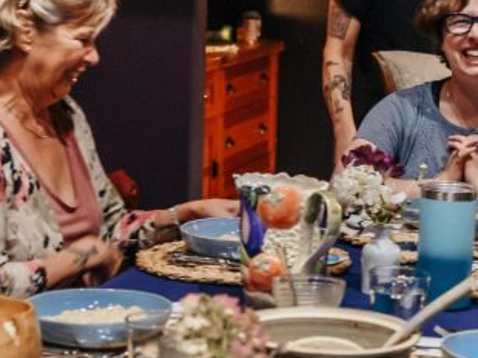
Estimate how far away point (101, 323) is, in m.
2.554
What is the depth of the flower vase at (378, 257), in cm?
270.3
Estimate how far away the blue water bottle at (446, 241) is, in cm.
264.3
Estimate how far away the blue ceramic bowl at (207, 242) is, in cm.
321.1
